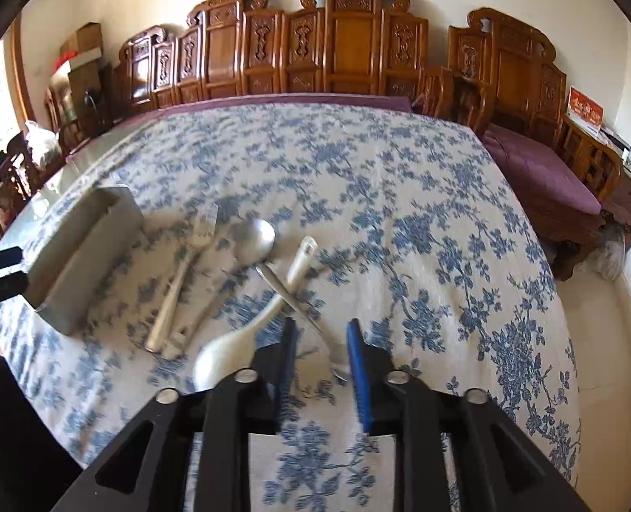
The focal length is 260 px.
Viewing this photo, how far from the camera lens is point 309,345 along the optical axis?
0.196 meters

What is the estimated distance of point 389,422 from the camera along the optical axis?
0.059 meters

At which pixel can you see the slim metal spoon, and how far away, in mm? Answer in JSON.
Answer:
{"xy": [276, 283], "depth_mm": 232}

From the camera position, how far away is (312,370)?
182mm

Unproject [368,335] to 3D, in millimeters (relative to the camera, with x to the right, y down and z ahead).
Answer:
(42, 64, 199)

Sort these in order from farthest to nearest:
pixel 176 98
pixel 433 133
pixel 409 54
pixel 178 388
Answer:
pixel 176 98
pixel 409 54
pixel 433 133
pixel 178 388

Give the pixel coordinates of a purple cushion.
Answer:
[540,172]

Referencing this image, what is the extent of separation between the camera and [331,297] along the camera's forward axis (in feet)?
0.738

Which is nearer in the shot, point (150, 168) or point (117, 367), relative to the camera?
point (117, 367)

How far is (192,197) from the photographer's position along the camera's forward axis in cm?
33.9

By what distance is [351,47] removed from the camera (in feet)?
3.072

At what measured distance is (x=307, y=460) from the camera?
5.38 inches

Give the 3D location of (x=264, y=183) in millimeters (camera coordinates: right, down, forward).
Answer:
(-70, -101, 349)

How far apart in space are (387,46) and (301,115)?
82.6cm

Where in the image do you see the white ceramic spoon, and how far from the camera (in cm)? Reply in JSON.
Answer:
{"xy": [221, 358], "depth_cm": 16.6}

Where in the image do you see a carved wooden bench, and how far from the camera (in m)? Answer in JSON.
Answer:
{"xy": [348, 40], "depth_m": 0.919}

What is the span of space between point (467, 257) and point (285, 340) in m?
0.235

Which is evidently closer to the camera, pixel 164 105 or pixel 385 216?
pixel 385 216

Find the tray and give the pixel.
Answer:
(89,240)

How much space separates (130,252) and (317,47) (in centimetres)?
124.7

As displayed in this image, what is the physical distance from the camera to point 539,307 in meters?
0.200

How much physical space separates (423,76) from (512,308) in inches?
45.00
